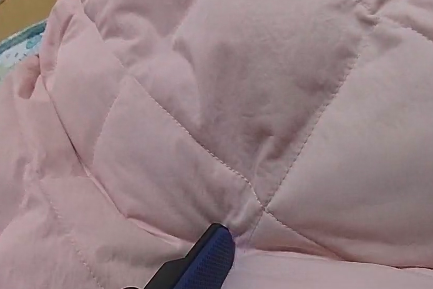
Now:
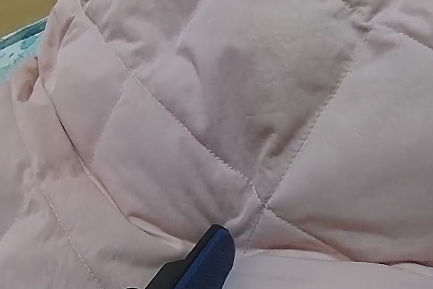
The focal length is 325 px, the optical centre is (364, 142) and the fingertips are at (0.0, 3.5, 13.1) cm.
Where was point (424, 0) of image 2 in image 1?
out of view
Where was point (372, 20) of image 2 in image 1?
[378, 13]
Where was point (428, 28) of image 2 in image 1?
out of view
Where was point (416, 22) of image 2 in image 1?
[425, 15]
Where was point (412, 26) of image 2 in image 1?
[421, 20]
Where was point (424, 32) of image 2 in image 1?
out of view
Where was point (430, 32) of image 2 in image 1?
out of view
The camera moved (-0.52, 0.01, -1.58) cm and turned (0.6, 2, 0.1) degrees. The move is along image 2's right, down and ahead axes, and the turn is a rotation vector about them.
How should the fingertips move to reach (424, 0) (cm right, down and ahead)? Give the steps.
In image 1: out of view, so can't triangulate
Estimated depth ≈ 11.7 cm
Right of the camera ≈ 2.3 cm
Down from the camera ≈ -5.6 cm
From the fingertips = (right, down, depth) − fingertips = (2.3, -5.6, 11.7) − (0.0, 3.5, 13.1) = (2.3, -9.1, -1.4) cm
Is that point where the fingertips would close? no
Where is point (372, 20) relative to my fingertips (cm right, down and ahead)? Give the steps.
In image 1: (378, 13)
Lens distortion: small
Without the rotation = (378, 13) rotated by (-0.6, -2, -0.1) degrees = (366, 17)
Shift in x = 366 − 372 = -6 px, too small to triangulate
Estimated depth ≈ 11.2 cm
Right of the camera ≈ 0.3 cm
Down from the camera ≈ -4.4 cm
From the fingertips = (right, down, depth) − fingertips = (0.3, -4.4, 11.2) − (0.0, 3.5, 13.1) = (0.3, -7.9, -1.9) cm
Is that point where the fingertips would close? no
